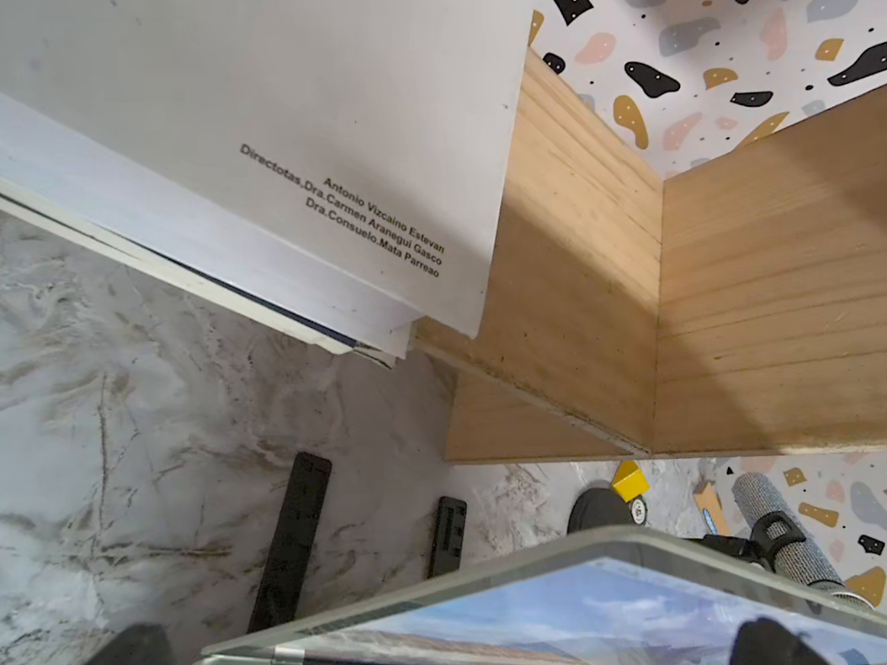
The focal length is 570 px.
Prompt: Is the black folding stand seen at (294, 532) left or right of the gripper, and by how much?
Response: Left by 11.9 cm.

Prompt: How much approach distance remains between the fingertips and the black folding stand seen at (294, 532)?
Response: 24.5 cm.

